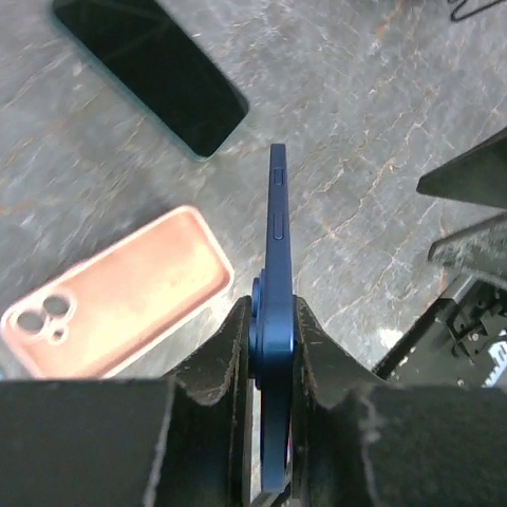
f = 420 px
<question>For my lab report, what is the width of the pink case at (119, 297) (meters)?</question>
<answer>0.078</answer>
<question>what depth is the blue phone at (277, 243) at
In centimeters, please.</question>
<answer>13.6</answer>
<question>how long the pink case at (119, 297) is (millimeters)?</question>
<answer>157</answer>
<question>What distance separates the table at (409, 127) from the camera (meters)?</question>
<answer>0.442</answer>
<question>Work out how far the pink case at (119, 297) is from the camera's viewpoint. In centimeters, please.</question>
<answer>29.6</answer>
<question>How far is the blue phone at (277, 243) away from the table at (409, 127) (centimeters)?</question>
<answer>36.3</answer>
